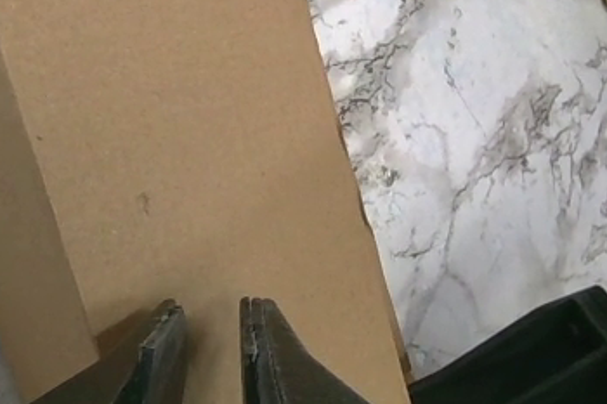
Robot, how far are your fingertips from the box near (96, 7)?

Roughly 7 cm.

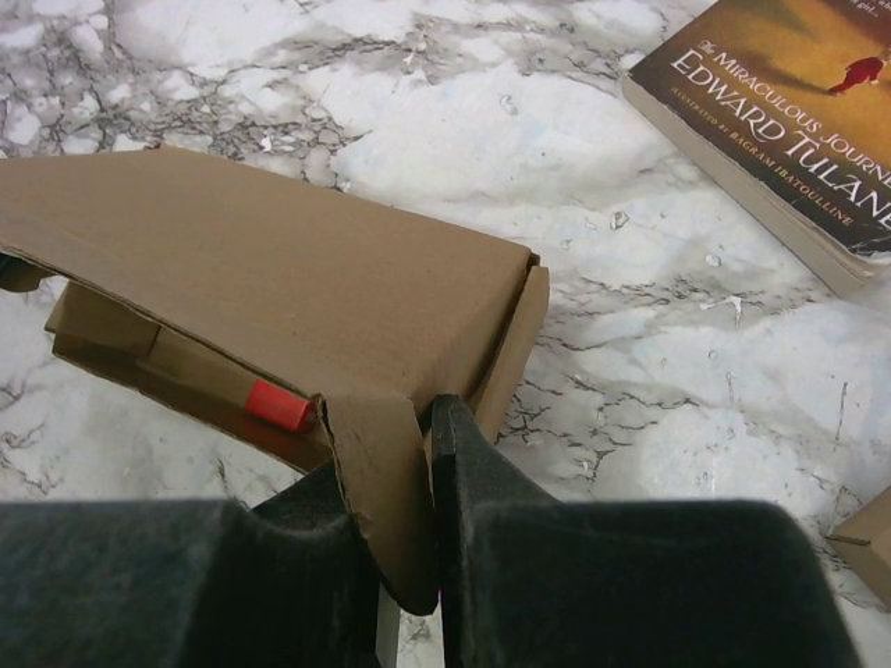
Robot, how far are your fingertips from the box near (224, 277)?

Roughly 6 cm.

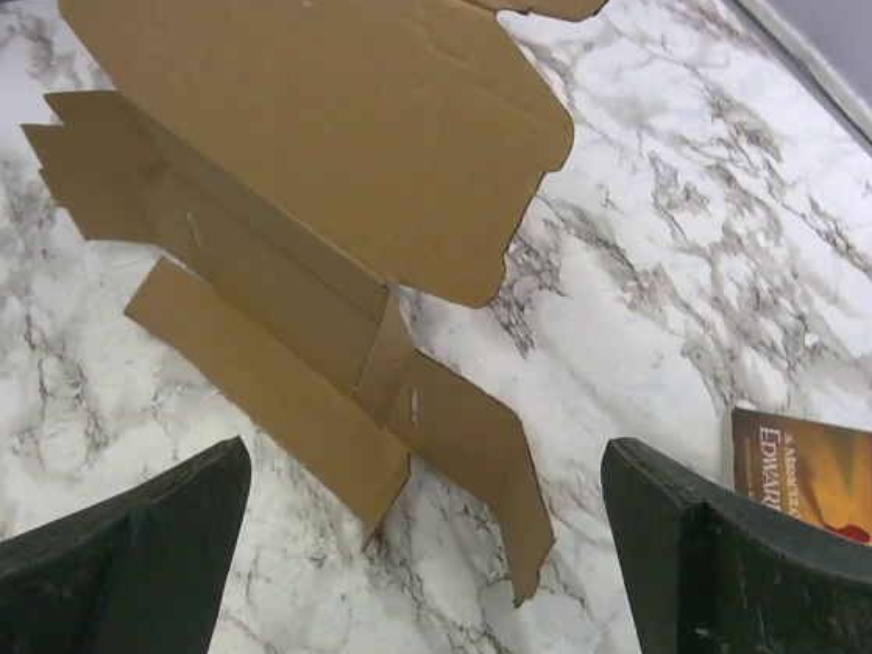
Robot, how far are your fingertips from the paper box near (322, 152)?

Roughly 13 cm.

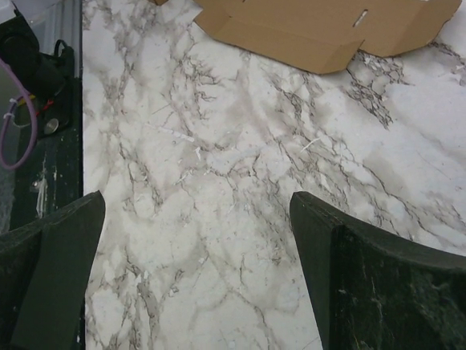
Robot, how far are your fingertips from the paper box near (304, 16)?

Roughly 37 cm.

